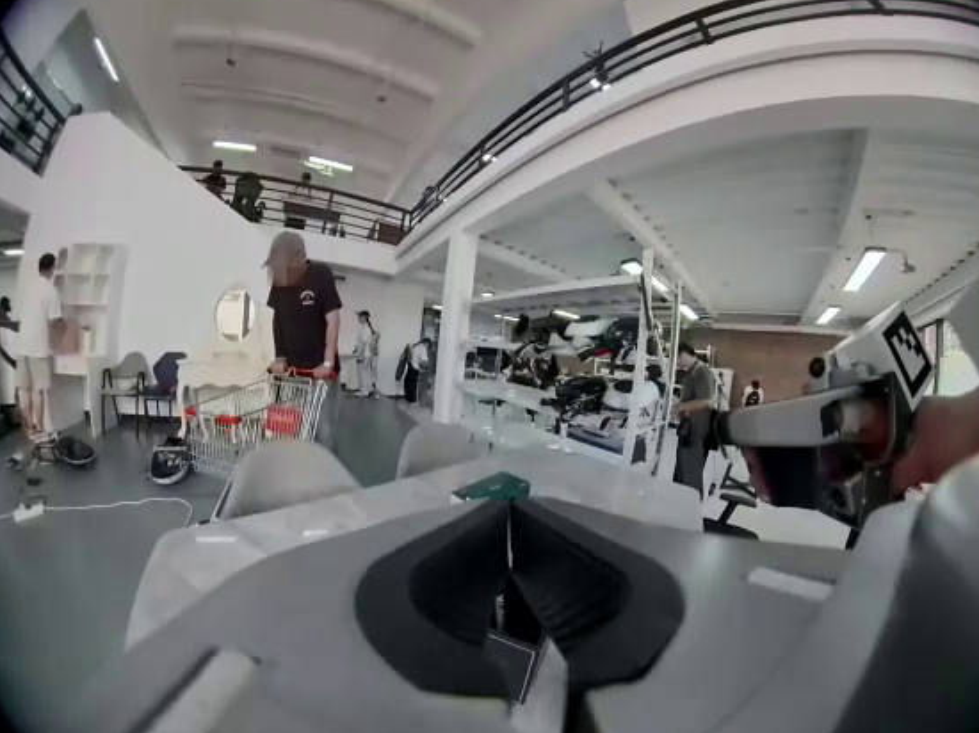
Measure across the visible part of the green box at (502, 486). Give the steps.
Actual span ~ 15.0 cm
Endpoints: (461, 486), (529, 486)
Apparent span = 529 - 461 = 68 px
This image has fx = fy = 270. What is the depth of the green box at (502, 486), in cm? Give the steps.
Depth = focal length * actual span / apparent span = 270 * 15.0 / 68 = 59.6 cm
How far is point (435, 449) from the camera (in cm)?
98.3
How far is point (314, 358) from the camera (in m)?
1.424
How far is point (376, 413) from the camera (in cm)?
408.4
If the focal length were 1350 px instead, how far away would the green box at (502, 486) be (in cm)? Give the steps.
Depth = focal length * actual span / apparent span = 1350 * 15.0 / 68 = 297.8 cm
